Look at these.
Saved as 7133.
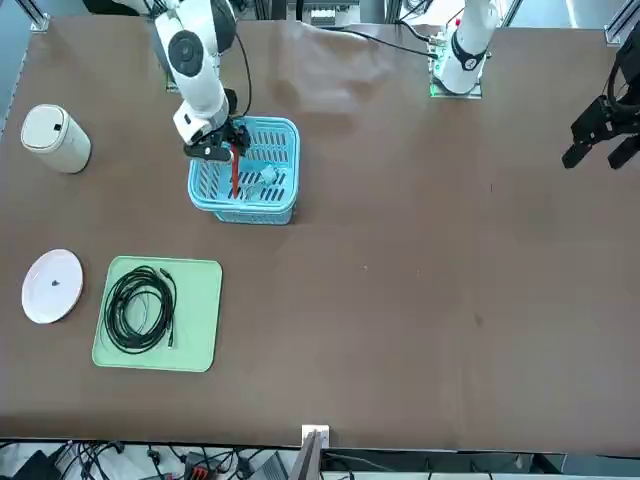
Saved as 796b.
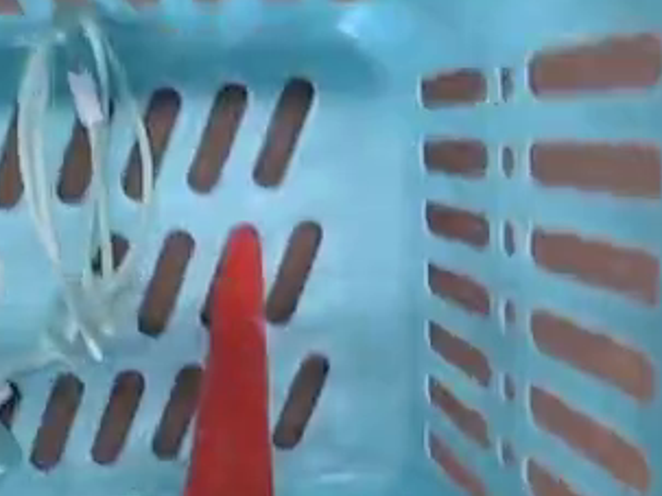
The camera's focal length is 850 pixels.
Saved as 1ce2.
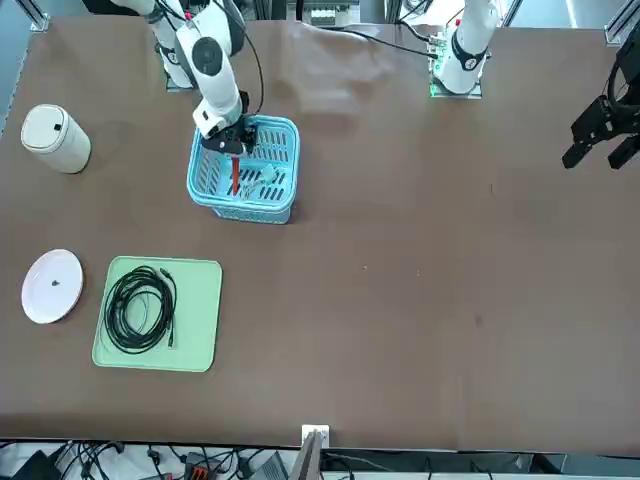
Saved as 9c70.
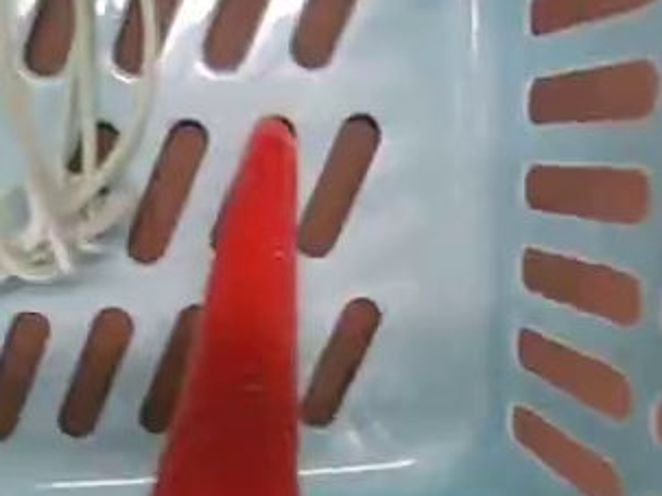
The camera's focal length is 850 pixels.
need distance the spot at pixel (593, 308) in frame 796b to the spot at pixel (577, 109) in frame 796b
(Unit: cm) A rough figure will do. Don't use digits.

Four centimetres

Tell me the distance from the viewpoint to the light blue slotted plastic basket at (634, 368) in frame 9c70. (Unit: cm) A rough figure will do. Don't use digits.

Sixteen centimetres

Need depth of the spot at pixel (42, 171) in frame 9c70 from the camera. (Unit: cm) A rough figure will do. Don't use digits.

Twenty-one centimetres

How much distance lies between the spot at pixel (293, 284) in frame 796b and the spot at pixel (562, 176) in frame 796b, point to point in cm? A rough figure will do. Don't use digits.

Twelve centimetres

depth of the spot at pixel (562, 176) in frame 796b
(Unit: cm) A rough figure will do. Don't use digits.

Twenty centimetres

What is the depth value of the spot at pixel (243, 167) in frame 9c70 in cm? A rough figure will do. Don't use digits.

Twenty-one centimetres

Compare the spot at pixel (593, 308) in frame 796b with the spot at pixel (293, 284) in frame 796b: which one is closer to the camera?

The spot at pixel (593, 308) in frame 796b

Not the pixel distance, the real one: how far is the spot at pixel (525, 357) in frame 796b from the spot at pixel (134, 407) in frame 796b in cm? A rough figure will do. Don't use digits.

Fourteen centimetres

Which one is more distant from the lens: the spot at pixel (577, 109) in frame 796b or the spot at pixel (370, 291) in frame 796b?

The spot at pixel (370, 291) in frame 796b

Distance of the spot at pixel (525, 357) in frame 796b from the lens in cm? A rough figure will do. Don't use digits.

Twenty-two centimetres

